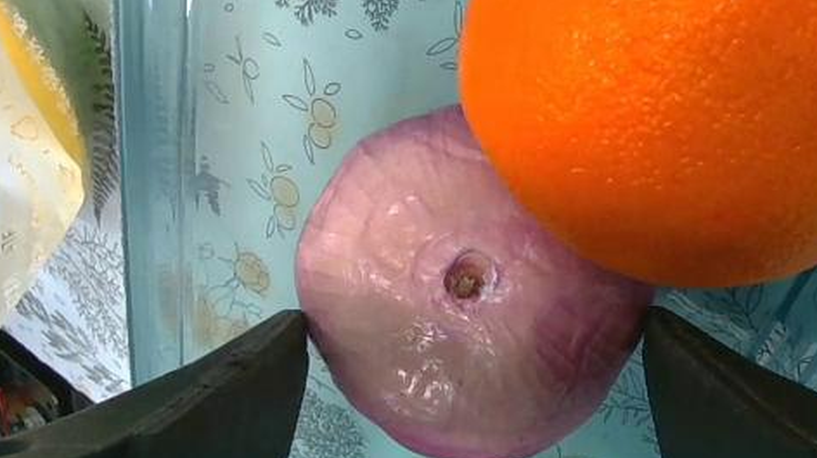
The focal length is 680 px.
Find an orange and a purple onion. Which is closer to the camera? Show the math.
Orange: pixel (726, 63), depth ≈ 7.6 cm
Purple onion: pixel (468, 334), depth ≈ 12.8 cm
Compare the depths: 7.6 < 12.8
Answer: orange
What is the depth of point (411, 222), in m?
0.130
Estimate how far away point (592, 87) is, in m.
0.082
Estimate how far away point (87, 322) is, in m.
0.343
